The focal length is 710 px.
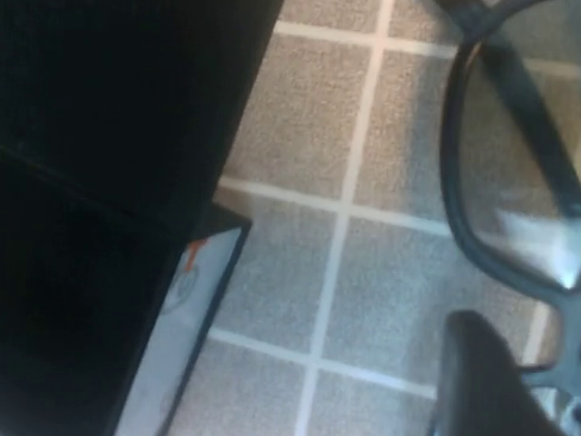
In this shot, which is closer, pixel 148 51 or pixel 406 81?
pixel 148 51

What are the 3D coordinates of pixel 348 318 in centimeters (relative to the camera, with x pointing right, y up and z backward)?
(1.4, -2.5, -17.7)

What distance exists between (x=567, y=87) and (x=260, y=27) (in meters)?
0.070

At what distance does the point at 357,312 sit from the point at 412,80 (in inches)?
2.26

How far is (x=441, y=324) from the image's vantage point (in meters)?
0.171

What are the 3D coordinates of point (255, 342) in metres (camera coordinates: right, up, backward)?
(-0.009, -0.032, -0.184)

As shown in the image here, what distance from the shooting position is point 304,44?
0.569 feet

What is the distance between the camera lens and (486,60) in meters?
0.162

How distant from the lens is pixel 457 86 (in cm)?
16.3

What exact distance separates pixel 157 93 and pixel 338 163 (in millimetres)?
50

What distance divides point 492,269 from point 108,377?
0.089m

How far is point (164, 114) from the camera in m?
0.143

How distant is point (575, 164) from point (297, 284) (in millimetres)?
70

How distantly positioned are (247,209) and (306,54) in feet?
0.134

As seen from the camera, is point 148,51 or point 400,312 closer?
point 148,51

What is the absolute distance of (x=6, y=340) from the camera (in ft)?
0.525

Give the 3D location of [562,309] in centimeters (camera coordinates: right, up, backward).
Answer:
(6.1, -2.1, -16.2)

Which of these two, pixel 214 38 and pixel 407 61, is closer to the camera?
pixel 214 38

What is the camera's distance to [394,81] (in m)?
0.169

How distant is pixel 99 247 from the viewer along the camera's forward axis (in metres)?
0.152

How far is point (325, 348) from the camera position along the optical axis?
180mm
